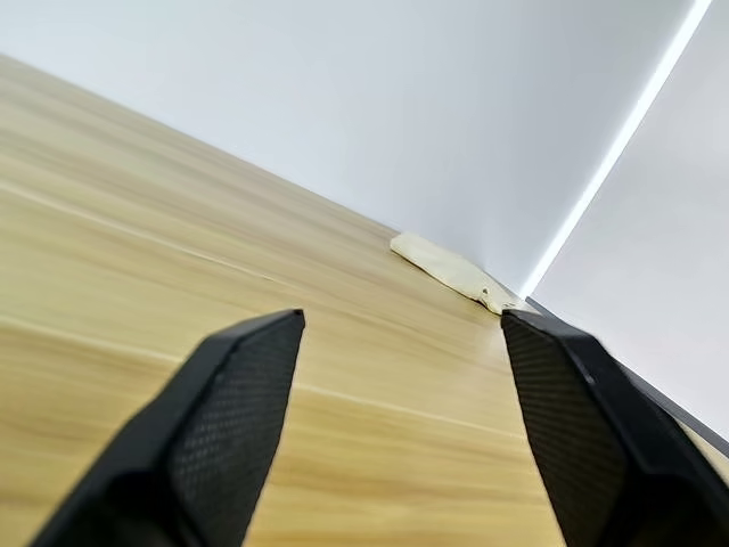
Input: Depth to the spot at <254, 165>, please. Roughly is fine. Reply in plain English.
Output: 55 cm or so.
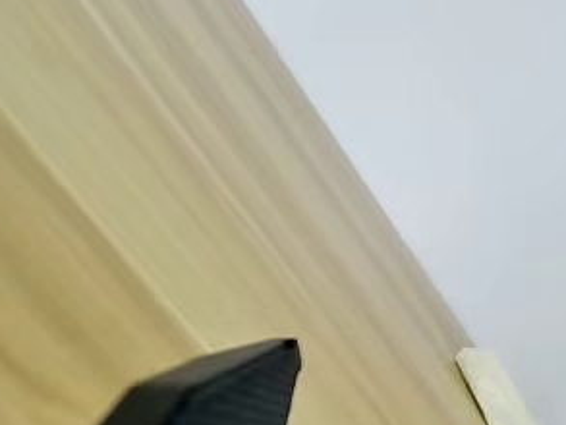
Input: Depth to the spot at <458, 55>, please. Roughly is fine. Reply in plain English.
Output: 58 cm or so.
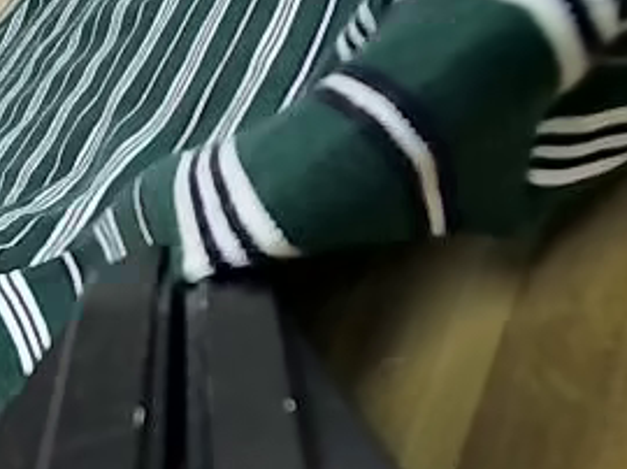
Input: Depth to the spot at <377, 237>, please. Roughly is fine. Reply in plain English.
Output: 9 cm or so.
